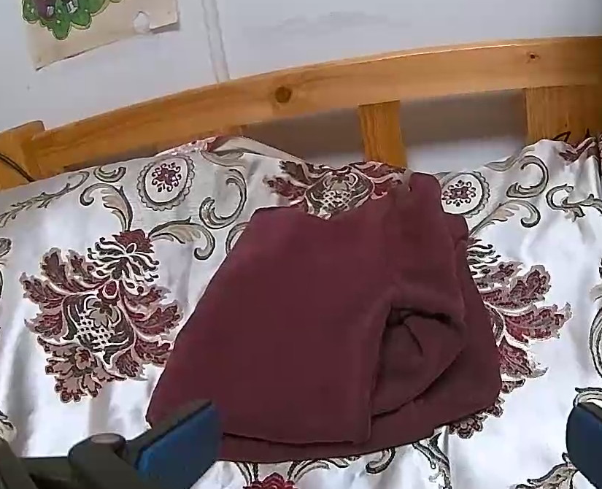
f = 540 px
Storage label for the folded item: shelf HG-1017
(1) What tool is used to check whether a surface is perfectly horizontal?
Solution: A spirit level
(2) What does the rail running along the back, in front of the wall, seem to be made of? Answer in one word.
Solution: Wood
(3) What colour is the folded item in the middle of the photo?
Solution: Dark red or maroon
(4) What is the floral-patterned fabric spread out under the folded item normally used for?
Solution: It is normally used to cover a bed or other furniture.
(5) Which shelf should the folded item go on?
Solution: The folded item should go on shelf HG-1017.
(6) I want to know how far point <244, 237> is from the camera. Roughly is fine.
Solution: 0.54 m.
